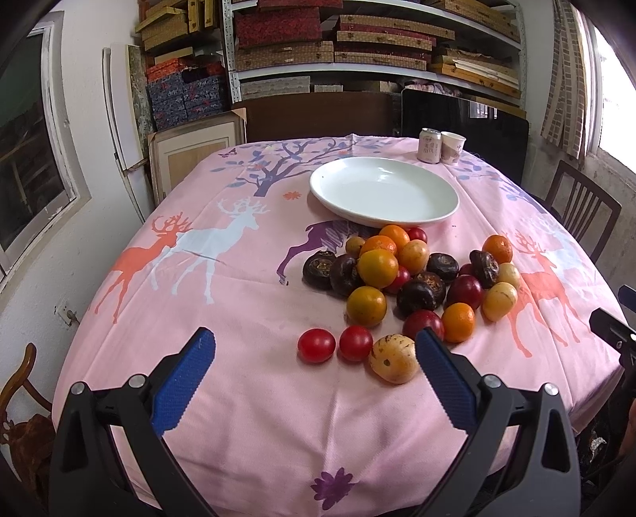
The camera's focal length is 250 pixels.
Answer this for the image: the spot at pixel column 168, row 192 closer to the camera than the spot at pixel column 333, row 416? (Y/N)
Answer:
N
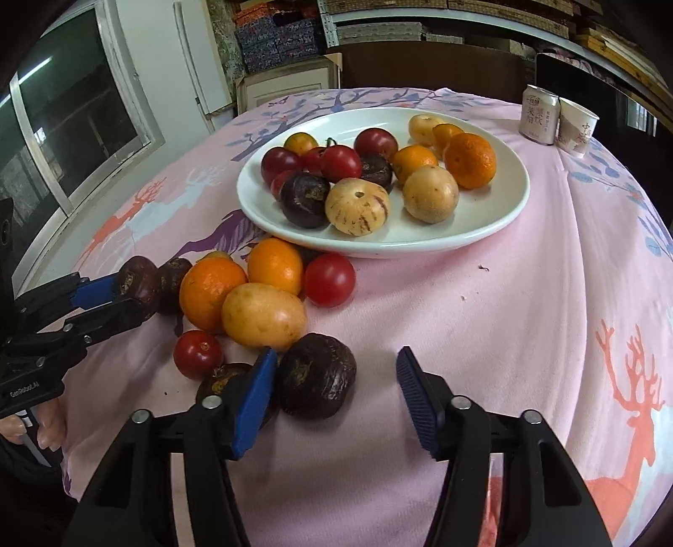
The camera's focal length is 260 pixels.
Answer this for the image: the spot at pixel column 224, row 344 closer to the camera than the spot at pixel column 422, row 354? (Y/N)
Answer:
N
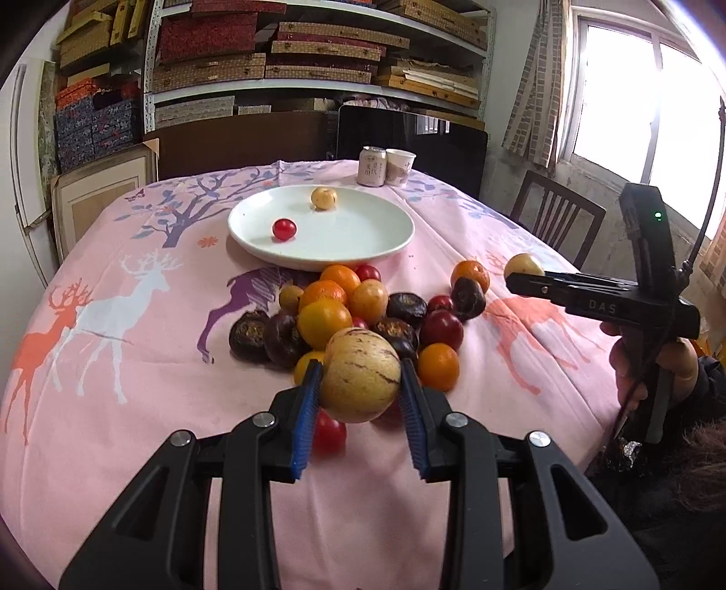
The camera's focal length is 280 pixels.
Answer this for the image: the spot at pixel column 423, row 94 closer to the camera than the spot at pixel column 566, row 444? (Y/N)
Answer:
N
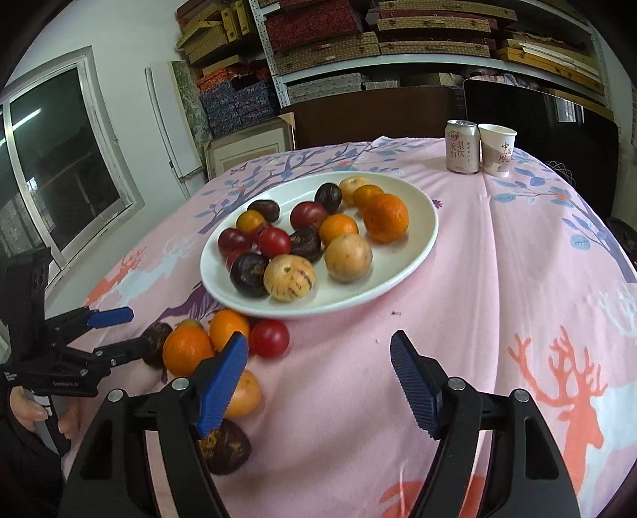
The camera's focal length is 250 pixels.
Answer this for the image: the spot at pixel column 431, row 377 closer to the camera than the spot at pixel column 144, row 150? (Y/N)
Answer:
Y
